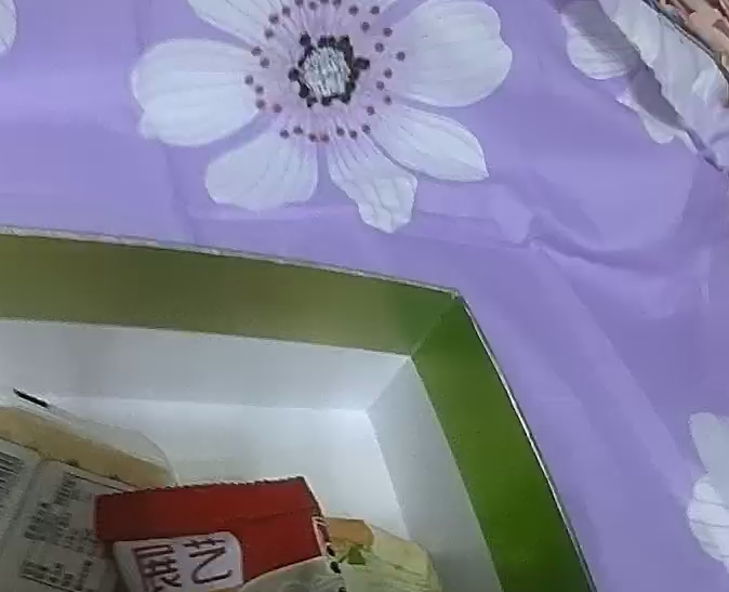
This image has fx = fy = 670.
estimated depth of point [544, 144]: 452 millimeters.
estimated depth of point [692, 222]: 516 millimeters.
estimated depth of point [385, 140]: 421 millimeters.
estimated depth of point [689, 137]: 495 millimeters.
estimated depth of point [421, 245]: 371 millimeters.
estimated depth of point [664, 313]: 497 millimeters.
